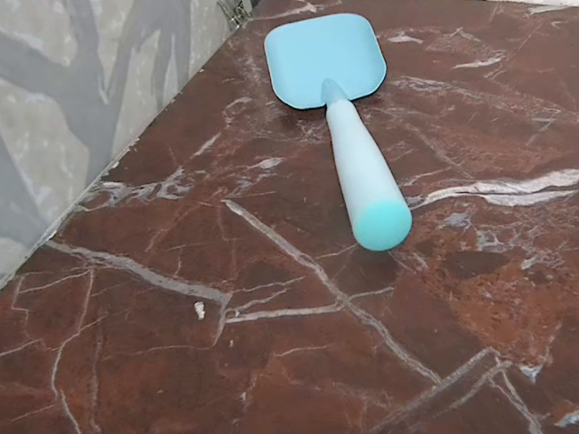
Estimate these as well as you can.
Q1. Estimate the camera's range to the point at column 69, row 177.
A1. Approximately 375mm.

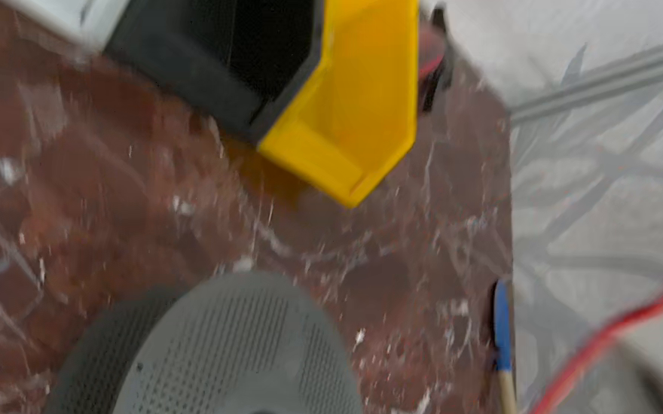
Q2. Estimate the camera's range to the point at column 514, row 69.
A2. Approximately 908mm.

